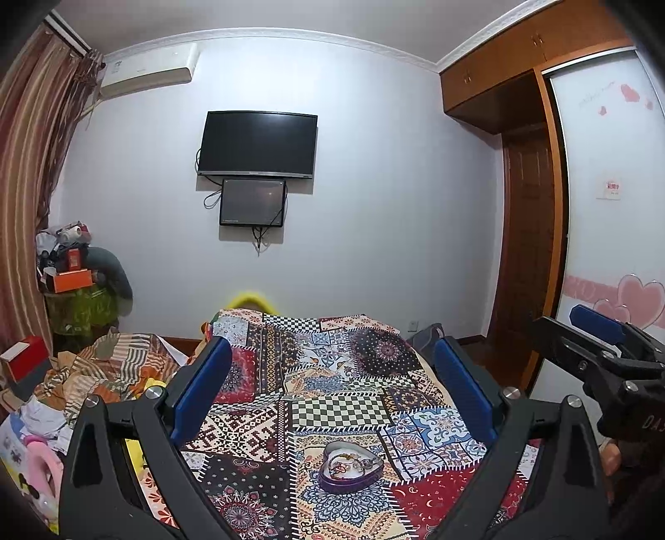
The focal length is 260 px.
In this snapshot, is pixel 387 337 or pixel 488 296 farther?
pixel 488 296

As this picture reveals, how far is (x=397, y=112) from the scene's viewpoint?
1.628 metres

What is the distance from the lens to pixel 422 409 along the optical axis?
49.7cm

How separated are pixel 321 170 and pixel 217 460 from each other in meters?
1.598

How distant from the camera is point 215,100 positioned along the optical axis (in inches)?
52.10

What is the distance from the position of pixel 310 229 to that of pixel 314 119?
2.424ft

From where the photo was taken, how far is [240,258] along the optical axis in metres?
1.543

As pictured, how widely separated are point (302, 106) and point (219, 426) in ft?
5.799

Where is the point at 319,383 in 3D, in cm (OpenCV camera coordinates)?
(-3.7, 31.3, 64.3)

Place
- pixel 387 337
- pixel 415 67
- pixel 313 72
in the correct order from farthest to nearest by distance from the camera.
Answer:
pixel 415 67 > pixel 313 72 > pixel 387 337

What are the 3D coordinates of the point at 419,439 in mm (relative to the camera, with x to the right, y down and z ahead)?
(169, 338, 397)

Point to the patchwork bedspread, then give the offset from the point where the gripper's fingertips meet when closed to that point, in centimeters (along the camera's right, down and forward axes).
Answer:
(333, 374), offset (-0.1, 28.2, 58.1)

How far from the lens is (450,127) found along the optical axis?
1751mm

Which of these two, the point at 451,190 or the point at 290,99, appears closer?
the point at 290,99

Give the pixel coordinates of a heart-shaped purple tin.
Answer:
(351, 467)

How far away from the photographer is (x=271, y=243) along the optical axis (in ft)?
5.170

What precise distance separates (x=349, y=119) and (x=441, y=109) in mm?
858

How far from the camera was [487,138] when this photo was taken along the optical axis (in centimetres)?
185.8

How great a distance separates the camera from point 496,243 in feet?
6.525
